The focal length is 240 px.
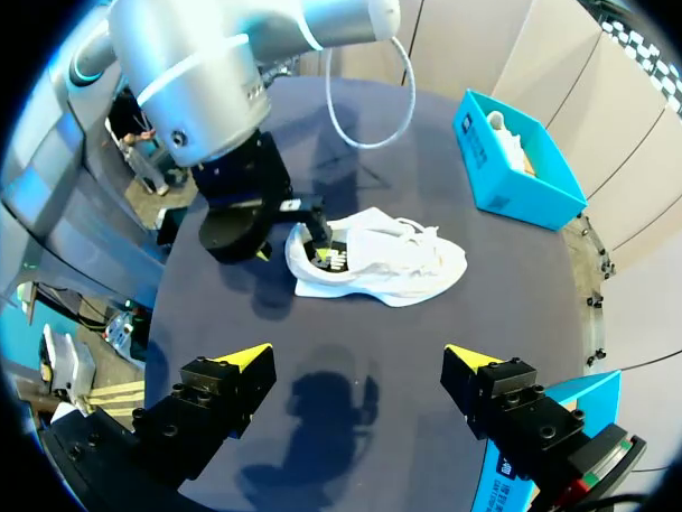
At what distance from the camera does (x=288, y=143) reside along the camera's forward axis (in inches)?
20.90

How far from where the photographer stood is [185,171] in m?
1.518

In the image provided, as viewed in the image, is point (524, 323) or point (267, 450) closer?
point (267, 450)

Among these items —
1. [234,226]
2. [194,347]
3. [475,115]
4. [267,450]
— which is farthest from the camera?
[475,115]

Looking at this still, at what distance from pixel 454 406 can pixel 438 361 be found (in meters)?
0.087

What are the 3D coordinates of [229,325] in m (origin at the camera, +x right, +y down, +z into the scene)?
(-0.187, 0.112, 0.348)

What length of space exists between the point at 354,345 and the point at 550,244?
1.822 feet

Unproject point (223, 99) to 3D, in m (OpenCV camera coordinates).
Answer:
(-0.081, -0.104, 0.118)

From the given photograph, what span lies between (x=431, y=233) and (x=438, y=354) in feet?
0.639

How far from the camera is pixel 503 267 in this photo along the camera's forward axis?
15.86 inches

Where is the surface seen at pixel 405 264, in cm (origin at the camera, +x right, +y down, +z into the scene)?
(8.5, 1.2, 30.0)

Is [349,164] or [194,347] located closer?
[194,347]

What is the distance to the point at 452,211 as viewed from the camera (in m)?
0.456

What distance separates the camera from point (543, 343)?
33.0cm

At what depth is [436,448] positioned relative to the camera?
0.865ft

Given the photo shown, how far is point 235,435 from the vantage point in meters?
0.064

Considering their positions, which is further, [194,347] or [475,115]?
[475,115]

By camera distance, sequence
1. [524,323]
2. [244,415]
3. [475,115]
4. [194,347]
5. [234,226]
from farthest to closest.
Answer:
[475,115], [524,323], [194,347], [234,226], [244,415]

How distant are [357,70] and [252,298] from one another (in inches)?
79.55

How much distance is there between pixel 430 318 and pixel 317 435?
263 millimetres

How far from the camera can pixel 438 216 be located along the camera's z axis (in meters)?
0.448

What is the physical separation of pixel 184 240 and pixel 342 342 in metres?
0.373

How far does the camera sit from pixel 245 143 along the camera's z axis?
165 mm
